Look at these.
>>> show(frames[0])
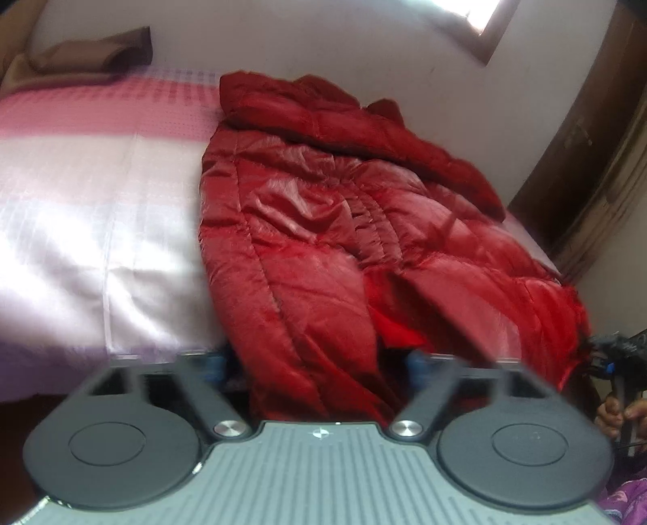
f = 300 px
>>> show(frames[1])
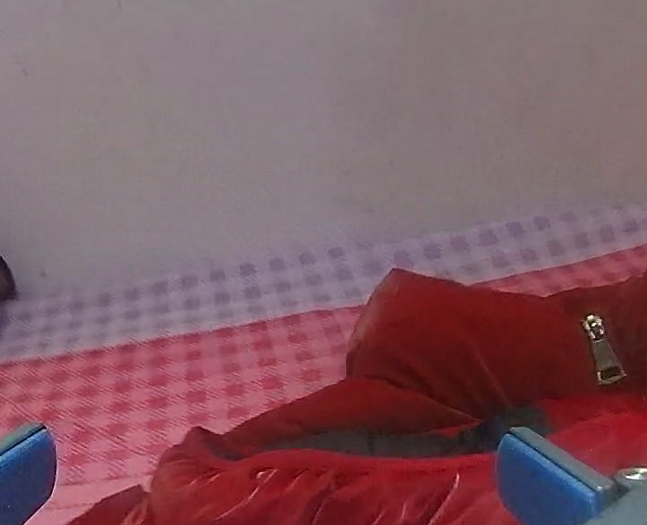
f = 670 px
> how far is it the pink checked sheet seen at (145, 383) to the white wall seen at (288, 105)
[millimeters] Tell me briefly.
246 millimetres or so.
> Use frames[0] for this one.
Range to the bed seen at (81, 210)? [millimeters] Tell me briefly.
Roughly 159 millimetres.
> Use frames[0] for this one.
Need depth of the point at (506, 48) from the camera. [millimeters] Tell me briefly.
I'd estimate 571 millimetres.
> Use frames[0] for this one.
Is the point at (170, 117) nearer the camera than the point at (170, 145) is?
No.
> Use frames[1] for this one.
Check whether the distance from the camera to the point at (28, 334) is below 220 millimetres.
No.
